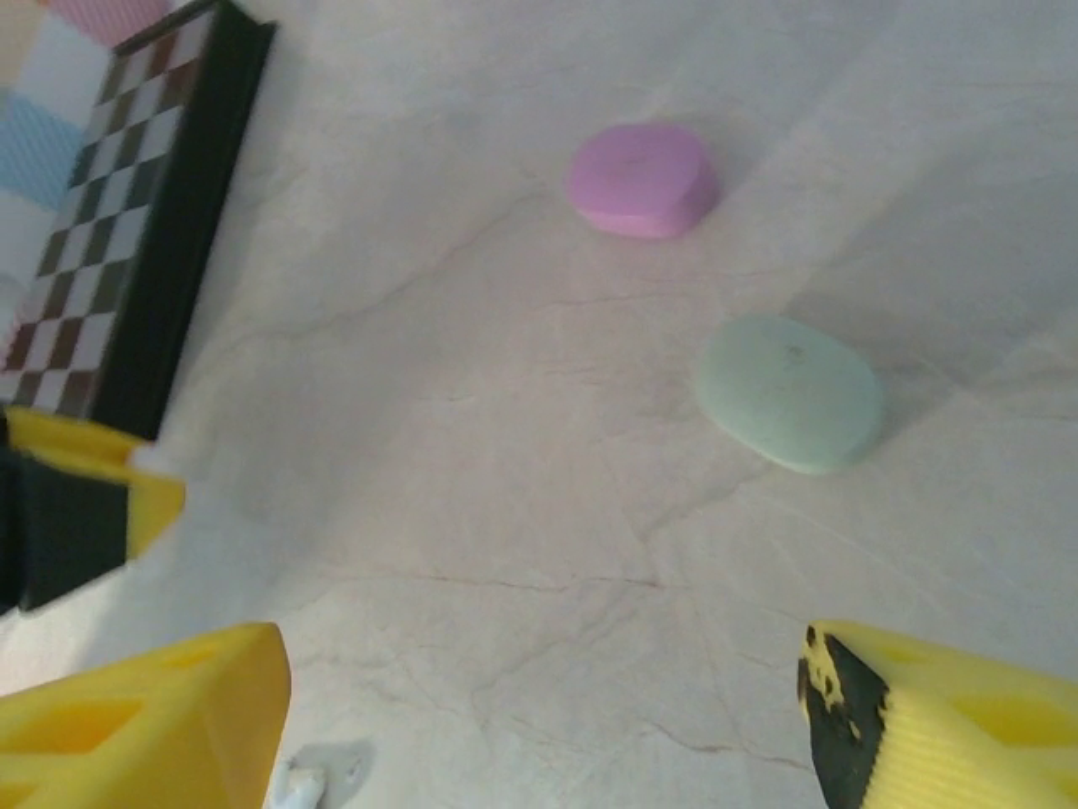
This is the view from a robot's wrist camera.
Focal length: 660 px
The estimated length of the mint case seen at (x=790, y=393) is 2.3 in.
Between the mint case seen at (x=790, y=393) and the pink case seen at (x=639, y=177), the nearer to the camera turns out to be the mint case.
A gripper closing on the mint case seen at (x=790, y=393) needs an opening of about 1.6 in.
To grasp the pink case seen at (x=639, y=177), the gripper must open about 2.4 in.
